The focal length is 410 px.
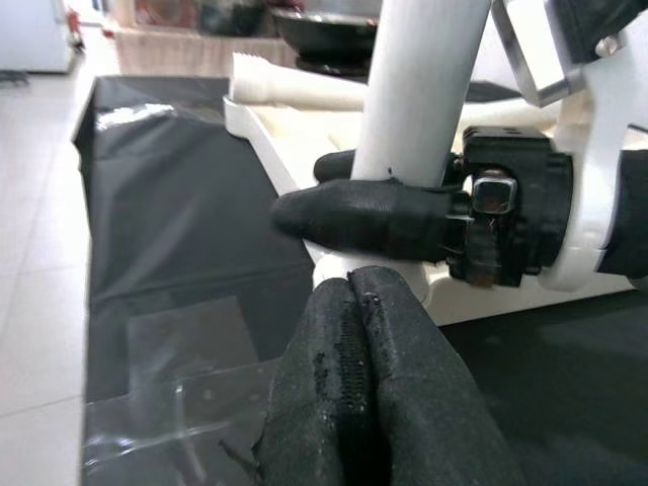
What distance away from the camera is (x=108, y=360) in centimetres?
16.4

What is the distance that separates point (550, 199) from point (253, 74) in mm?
307

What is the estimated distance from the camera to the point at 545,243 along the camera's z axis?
4.76 inches

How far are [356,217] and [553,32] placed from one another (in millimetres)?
71

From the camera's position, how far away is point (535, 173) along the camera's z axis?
0.119m

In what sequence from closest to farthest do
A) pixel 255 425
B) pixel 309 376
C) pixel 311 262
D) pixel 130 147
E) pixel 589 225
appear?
pixel 309 376, pixel 589 225, pixel 255 425, pixel 311 262, pixel 130 147

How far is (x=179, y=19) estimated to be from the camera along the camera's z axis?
893mm

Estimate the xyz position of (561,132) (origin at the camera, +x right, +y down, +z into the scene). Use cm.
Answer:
(7.3, -3.4, 12.7)

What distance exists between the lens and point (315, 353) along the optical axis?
0.213 feet

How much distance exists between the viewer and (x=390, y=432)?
0.183ft

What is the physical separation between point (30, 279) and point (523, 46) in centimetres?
110.2

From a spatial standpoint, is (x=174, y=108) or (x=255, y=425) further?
(x=174, y=108)

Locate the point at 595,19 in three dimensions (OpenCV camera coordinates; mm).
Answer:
(67, -55, 101)

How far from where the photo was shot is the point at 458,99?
123 mm

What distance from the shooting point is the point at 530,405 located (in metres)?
0.169

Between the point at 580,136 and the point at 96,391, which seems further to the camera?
the point at 96,391

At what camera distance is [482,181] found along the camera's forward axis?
11.9 centimetres

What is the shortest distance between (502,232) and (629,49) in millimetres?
55

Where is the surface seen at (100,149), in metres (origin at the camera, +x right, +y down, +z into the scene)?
(-0.190, -0.077, 0.341)

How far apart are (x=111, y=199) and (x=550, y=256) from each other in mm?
262

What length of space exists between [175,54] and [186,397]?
3.019ft

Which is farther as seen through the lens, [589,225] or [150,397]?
[150,397]

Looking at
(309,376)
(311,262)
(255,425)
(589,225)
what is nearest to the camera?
(309,376)
